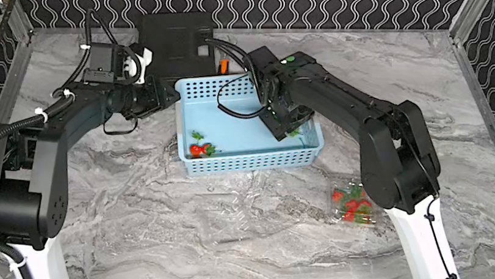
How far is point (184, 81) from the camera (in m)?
1.018
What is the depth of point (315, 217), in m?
0.907
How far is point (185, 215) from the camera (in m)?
0.910
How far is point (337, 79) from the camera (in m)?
0.717
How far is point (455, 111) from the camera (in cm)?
106.5
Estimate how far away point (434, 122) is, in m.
1.048
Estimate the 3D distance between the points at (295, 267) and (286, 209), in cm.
11.2
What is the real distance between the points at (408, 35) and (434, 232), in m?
0.725
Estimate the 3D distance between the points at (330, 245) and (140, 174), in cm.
40.7
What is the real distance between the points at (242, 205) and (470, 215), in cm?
45.6
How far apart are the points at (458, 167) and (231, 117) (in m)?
0.511
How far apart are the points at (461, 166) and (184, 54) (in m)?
0.663
